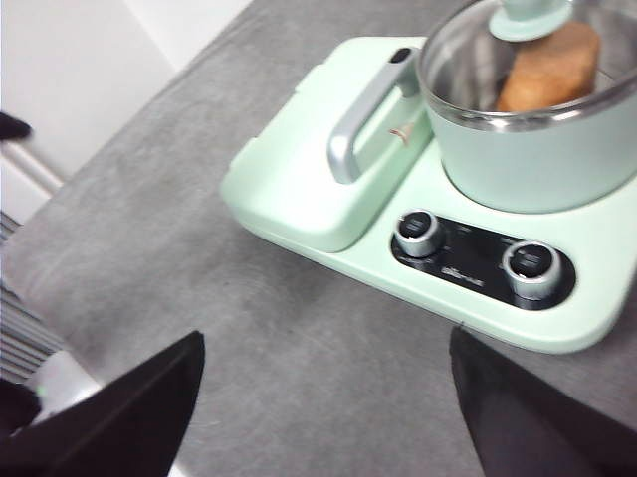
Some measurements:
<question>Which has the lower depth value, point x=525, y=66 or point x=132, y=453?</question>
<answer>point x=132, y=453</answer>
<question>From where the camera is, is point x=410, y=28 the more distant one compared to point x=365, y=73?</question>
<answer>yes</answer>
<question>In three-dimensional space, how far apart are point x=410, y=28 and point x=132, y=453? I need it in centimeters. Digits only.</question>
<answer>69.4</answer>
